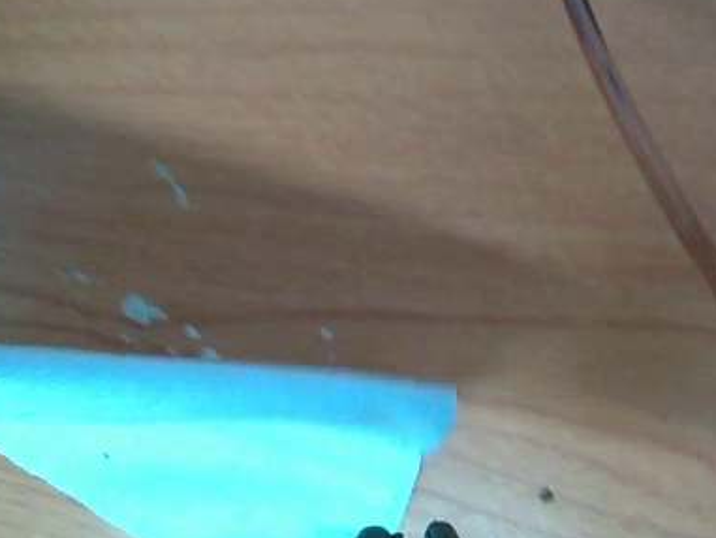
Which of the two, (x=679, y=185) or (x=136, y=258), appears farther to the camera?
(x=136, y=258)

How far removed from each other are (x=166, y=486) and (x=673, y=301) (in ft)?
0.335

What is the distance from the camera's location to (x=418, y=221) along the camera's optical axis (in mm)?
129

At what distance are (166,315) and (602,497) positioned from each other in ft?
0.287

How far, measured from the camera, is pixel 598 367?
12.2 cm

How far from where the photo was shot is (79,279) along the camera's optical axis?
14.9 cm

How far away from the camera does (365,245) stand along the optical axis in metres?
0.132

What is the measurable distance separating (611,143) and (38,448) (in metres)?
0.128

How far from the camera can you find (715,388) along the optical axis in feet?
0.382

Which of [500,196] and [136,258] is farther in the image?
[136,258]

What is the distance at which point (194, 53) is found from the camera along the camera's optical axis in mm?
138

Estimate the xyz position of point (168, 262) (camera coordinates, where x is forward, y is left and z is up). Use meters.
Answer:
(0.143, 0.036, 0.001)

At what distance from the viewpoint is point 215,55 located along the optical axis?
0.137 meters

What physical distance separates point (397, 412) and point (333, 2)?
0.239 feet

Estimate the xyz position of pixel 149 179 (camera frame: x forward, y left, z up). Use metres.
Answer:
(0.143, 0.040, 0.017)

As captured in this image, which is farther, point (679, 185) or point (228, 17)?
point (228, 17)

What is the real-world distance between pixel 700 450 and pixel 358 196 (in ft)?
0.237

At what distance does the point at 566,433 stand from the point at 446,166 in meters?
0.050

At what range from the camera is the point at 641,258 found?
0.388 feet

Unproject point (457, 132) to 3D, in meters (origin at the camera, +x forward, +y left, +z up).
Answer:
(0.125, -0.017, 0.023)

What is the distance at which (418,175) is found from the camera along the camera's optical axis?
0.128m
